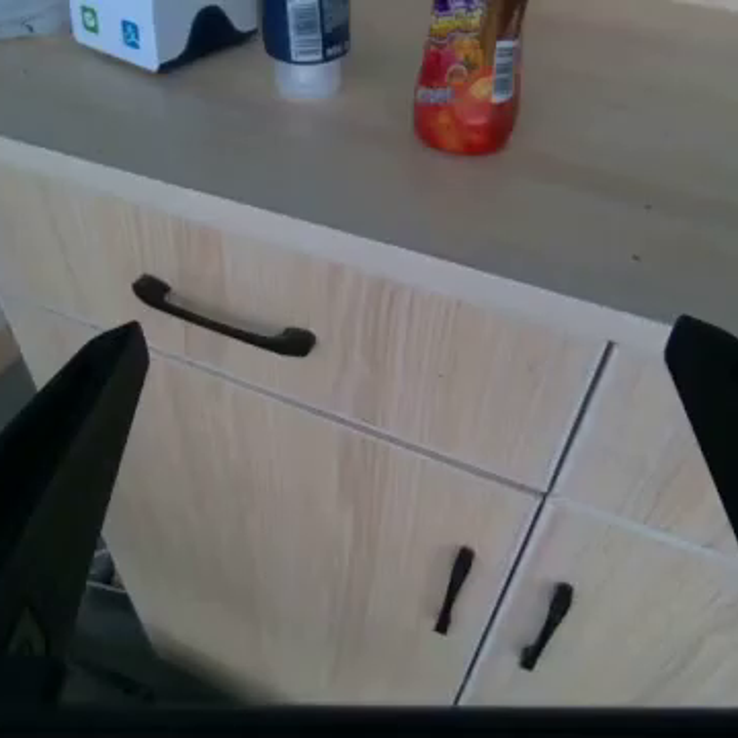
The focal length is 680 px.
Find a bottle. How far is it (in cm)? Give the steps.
Location: (464, 76)
Edge pixels: (420, 73), (522, 79)
Size in pixels = √((522 − 420)² + (79 − 73)²) = 102 px
Actual size ≈ 6.0 cm
Distance from the camera = focal length × actual size ÷ size in pixels = 680 × 6.0 ÷ 102 = 40.0 cm
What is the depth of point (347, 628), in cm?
73.6
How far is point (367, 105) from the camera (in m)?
0.466
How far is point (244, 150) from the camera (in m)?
0.419
